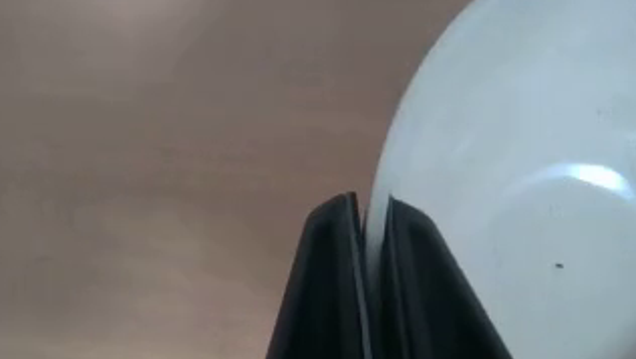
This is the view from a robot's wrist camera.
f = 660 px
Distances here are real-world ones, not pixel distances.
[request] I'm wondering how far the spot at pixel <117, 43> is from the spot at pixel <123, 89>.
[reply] 1.7 cm
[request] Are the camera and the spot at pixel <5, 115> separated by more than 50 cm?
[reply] no
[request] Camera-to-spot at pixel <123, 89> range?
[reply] 23.1 cm
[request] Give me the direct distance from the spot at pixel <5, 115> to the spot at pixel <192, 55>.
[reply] 6.6 cm
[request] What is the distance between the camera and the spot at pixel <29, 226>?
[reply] 21.6 cm
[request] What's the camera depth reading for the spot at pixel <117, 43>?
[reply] 23.4 cm
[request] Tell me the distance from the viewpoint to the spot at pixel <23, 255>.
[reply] 21.3 cm
